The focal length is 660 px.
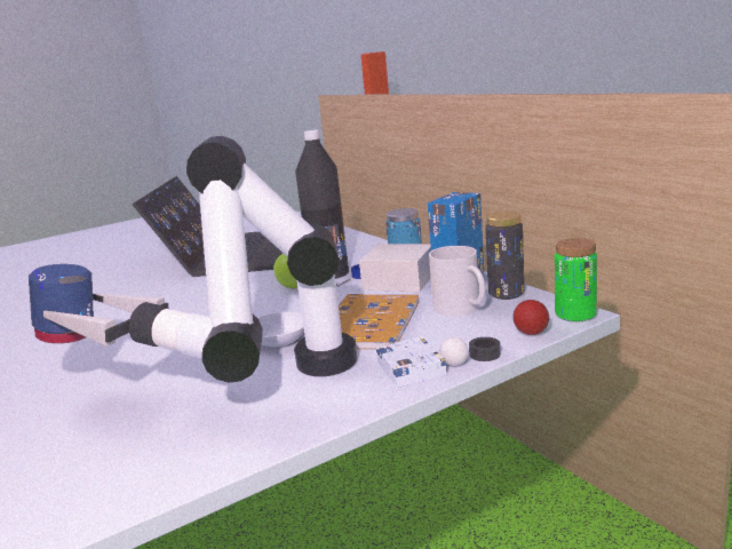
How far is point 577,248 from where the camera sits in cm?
103.6

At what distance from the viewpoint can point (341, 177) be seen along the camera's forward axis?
8.176 ft

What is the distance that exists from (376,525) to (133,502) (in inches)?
41.92

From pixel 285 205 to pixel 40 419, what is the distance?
0.473 meters

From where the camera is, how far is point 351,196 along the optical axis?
2.461m

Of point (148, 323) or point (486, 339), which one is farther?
point (486, 339)

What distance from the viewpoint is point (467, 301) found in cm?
114.7

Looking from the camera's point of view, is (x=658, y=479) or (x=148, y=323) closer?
(x=148, y=323)

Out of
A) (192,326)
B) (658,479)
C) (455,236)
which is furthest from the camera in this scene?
(658,479)

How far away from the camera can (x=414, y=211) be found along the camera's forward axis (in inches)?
56.92

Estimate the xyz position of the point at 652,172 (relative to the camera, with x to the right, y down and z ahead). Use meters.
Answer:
(0.595, -0.213, 1.362)

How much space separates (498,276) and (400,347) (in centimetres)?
28.7

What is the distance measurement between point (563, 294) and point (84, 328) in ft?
2.383

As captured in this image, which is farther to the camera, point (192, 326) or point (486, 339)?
point (486, 339)

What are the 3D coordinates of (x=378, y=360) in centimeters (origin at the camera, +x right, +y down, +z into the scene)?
(1.8, 13.3, 100.9)

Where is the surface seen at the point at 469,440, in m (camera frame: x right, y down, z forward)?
(0.316, 0.509, 2.006)

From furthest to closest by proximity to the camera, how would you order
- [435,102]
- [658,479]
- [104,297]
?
1. [435,102]
2. [658,479]
3. [104,297]

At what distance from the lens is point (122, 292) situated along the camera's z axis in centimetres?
147.5

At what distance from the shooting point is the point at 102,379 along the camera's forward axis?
1059 millimetres

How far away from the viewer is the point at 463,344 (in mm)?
962

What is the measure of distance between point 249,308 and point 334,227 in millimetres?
531

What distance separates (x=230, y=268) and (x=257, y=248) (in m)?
0.800

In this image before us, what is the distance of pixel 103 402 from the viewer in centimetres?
98.4
